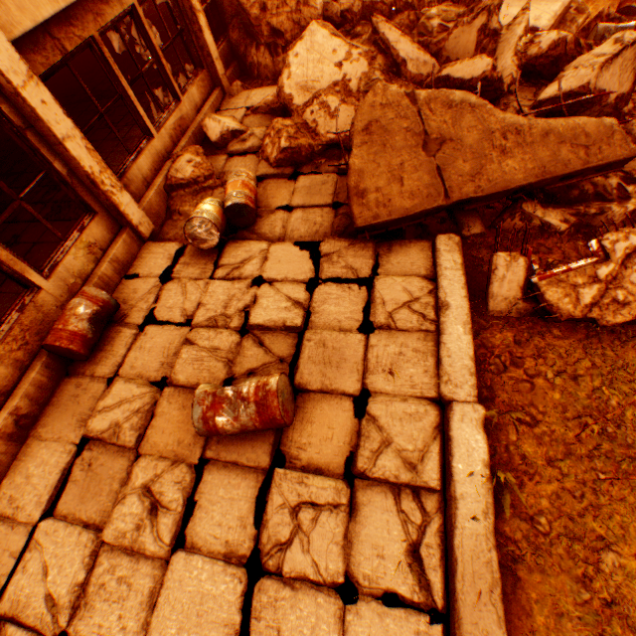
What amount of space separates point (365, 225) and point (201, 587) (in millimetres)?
4346

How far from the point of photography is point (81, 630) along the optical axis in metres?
2.91

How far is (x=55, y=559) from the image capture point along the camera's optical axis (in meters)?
3.23

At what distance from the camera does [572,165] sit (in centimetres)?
425

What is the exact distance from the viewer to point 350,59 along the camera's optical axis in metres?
6.27

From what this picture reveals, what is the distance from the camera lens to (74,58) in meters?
4.64

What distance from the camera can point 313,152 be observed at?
616cm

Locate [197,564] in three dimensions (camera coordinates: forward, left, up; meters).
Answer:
(2.98, 1.13, -2.31)

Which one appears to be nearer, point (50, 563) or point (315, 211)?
point (50, 563)

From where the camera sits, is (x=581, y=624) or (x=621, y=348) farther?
(x=621, y=348)

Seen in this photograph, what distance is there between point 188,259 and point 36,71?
2929mm

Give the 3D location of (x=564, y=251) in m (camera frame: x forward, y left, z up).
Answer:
(4.39, -3.41, 0.91)

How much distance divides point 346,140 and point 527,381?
5.03m

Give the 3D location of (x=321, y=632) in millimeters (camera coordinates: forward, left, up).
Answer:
(2609, -29, -2581)

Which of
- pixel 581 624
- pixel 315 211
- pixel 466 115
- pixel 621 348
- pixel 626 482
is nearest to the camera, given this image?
pixel 581 624

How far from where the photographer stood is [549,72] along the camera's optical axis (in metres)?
5.34

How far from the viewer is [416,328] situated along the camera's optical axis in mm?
3850

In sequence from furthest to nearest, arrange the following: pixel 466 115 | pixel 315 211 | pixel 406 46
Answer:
pixel 406 46
pixel 315 211
pixel 466 115

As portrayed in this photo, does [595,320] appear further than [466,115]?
No

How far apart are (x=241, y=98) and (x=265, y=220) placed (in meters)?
4.45

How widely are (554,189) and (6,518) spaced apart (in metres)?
8.50

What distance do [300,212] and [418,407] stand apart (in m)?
3.91

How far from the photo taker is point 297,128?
614 cm
